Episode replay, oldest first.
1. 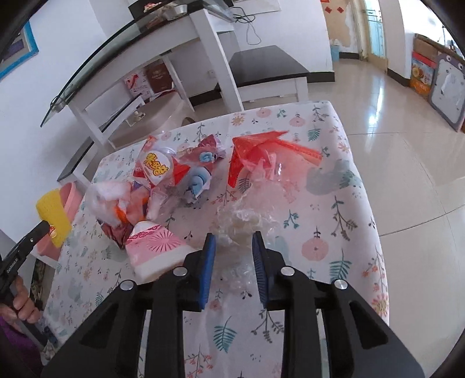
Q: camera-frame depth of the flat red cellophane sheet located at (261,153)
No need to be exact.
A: 171 millimetres.
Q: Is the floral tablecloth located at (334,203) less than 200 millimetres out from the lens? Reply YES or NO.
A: YES.
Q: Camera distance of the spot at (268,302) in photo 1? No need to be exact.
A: 65 millimetres.
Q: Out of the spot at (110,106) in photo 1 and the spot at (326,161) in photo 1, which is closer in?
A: The spot at (326,161) in photo 1.
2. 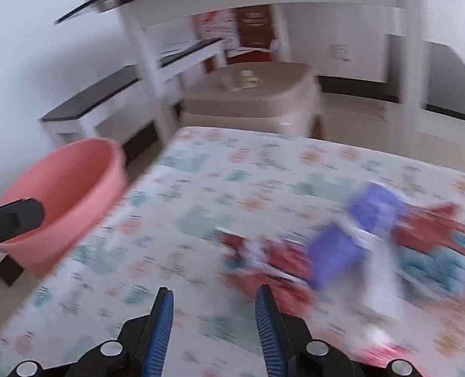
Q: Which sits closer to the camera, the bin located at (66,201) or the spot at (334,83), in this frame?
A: The bin located at (66,201).
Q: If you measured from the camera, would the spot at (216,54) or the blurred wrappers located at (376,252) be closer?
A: The blurred wrappers located at (376,252).
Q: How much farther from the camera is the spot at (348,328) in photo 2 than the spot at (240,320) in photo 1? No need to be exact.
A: 59 millimetres.
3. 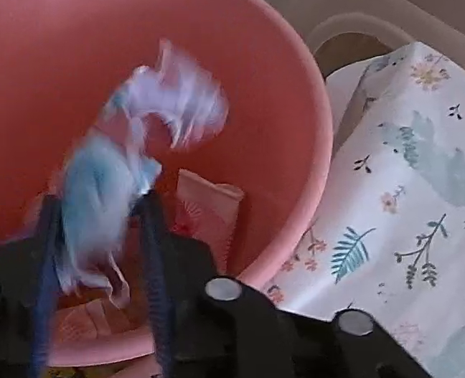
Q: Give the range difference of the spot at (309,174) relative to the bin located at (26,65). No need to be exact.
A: -82 millimetres.
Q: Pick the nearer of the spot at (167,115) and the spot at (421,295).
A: The spot at (167,115).
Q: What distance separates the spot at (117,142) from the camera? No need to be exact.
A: 127 millimetres.
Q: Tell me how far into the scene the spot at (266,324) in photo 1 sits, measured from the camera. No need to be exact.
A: 106 millimetres.
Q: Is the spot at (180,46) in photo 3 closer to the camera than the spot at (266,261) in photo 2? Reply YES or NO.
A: NO.
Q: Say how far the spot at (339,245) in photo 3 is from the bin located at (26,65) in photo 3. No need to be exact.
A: 210 millimetres.
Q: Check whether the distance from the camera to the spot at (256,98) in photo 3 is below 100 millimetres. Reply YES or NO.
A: NO.
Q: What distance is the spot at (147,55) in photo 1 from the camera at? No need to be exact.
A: 352 millimetres.
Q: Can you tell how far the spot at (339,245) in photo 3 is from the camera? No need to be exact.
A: 187 millimetres.
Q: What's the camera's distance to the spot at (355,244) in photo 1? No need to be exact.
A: 116 millimetres.
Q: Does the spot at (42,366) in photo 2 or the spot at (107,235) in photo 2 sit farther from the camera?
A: The spot at (107,235) in photo 2.
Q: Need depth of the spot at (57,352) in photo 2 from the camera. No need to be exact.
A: 182 millimetres.
